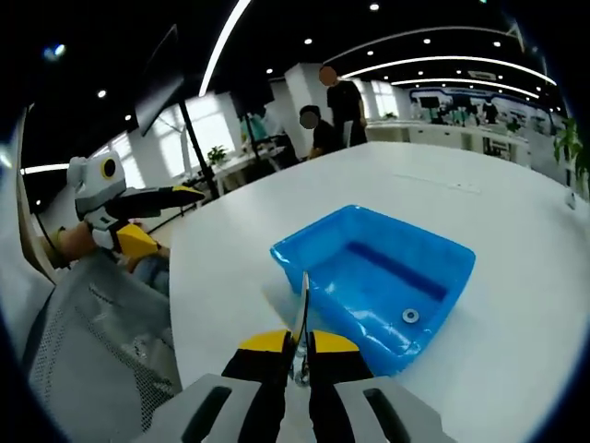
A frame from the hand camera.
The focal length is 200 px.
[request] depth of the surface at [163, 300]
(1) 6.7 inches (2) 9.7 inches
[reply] 2
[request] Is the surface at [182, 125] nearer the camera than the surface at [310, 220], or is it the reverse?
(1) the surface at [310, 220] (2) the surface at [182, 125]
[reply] 1
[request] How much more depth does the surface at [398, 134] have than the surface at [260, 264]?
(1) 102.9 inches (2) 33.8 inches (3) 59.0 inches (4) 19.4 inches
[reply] 1
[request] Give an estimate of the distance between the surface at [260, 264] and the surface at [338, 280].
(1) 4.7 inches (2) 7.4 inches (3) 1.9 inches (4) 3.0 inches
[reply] 1
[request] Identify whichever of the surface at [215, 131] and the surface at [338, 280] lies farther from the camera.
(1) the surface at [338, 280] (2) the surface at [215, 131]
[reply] 2
